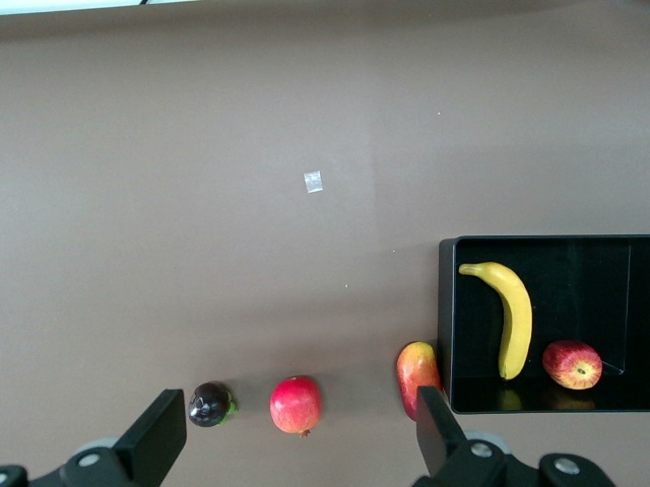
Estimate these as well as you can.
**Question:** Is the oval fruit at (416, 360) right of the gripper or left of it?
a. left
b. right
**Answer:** b

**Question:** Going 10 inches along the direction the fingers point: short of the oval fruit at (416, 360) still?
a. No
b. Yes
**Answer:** b

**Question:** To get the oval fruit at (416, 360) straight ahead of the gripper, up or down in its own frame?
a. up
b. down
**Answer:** b

